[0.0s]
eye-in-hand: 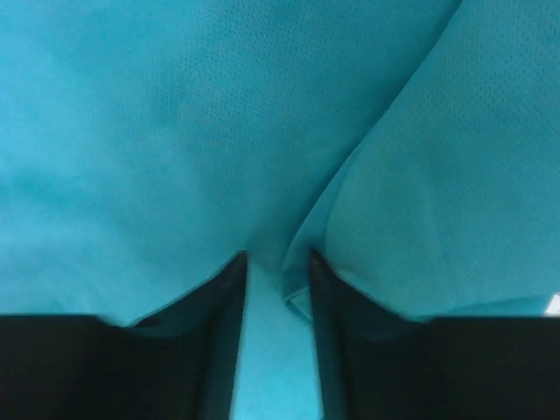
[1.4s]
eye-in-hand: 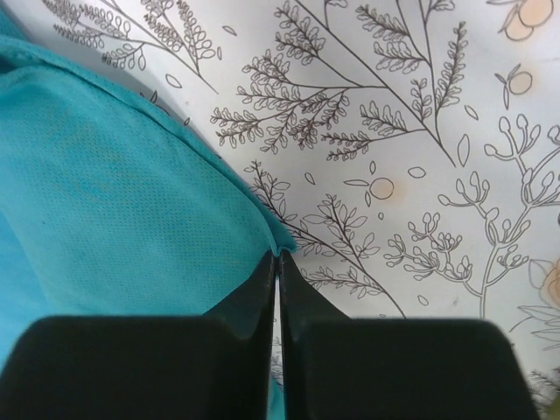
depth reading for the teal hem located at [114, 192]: 5.5 inches
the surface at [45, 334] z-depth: 1.3 inches
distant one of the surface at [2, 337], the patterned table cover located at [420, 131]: The surface at [2, 337]
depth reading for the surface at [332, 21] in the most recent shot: 4.2 inches
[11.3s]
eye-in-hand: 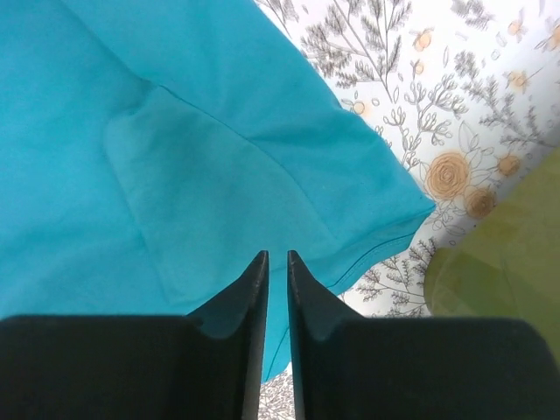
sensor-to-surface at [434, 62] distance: 10.2 inches
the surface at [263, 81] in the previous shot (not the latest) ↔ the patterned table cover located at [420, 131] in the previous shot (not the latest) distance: 2.3 inches
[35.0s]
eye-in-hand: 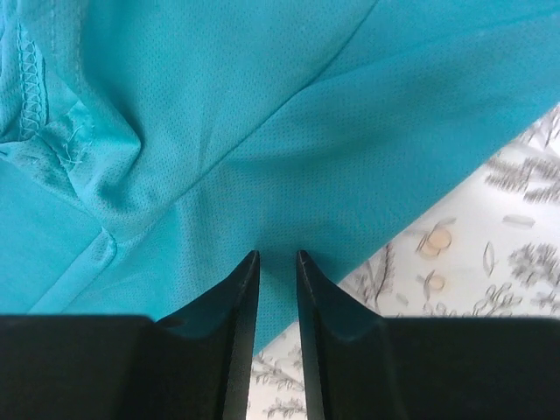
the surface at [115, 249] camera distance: 6.7 inches
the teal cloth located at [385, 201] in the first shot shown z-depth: 5.1 inches
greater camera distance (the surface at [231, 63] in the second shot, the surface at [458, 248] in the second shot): The surface at [458, 248] in the second shot
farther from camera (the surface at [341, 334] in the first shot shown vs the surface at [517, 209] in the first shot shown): The surface at [517, 209] in the first shot shown
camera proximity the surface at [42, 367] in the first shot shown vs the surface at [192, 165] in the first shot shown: The surface at [42, 367] in the first shot shown
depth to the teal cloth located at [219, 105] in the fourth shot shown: 5.6 inches
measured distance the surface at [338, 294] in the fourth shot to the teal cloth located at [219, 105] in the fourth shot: 3.6 inches
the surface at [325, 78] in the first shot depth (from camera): 4.5 inches
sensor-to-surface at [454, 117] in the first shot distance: 4.3 inches
